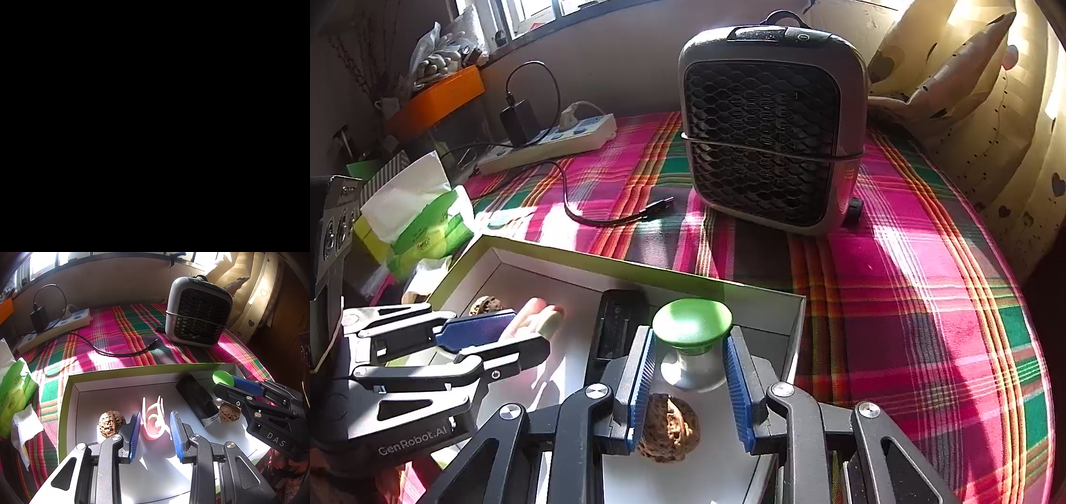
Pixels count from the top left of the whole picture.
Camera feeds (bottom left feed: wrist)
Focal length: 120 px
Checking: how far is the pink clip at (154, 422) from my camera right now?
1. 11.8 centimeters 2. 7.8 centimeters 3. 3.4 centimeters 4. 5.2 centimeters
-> 1.
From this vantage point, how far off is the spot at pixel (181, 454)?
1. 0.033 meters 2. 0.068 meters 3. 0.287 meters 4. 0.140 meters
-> 2.
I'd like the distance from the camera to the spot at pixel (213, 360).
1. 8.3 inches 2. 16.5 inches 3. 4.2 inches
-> 1.
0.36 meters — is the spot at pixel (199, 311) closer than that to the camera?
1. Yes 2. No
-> 1.
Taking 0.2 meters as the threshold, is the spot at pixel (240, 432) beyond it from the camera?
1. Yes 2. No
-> 2.
